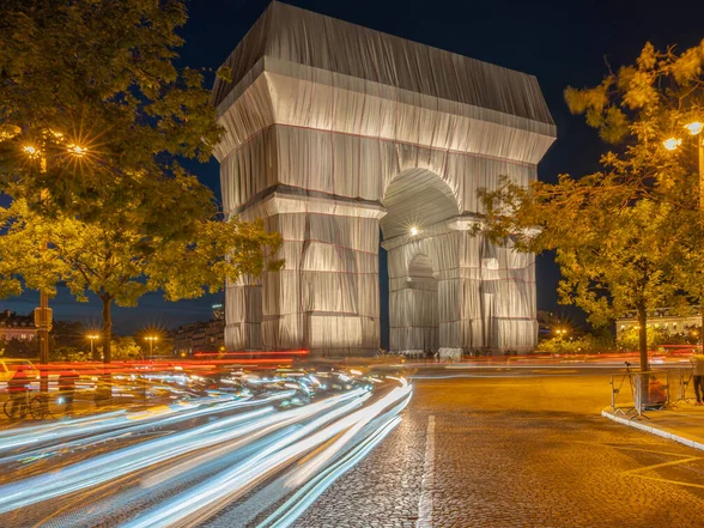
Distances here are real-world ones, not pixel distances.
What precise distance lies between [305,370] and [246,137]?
62.3ft

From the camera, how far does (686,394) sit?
20.5m

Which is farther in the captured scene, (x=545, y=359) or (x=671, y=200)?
(x=545, y=359)

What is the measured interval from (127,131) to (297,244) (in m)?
28.1

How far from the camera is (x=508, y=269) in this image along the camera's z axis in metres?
46.5

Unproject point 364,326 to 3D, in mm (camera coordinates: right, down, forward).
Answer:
(710, 3514, 40280)

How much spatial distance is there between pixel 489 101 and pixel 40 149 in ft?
130

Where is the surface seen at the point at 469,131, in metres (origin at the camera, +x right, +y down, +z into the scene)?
(7.44, -8.38, 45.02)

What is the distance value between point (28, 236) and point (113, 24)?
13.5m

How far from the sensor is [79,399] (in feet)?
69.8

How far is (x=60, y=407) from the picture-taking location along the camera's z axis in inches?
726

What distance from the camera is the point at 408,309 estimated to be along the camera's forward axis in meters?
53.2

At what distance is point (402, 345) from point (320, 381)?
99.5 feet

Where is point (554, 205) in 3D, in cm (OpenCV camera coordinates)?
(408, -118, 1436)

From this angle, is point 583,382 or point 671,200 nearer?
point 671,200

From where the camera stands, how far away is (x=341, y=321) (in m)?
38.9

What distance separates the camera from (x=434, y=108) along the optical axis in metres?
43.0

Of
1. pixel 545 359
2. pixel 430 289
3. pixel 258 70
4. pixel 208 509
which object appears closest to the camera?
pixel 208 509

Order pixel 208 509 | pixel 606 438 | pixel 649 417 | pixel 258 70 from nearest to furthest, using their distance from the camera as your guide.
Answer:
pixel 208 509 < pixel 606 438 < pixel 649 417 < pixel 258 70

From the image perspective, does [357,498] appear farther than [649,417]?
No

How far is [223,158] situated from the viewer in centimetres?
4492

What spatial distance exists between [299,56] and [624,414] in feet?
94.6

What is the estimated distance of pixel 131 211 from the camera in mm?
11889
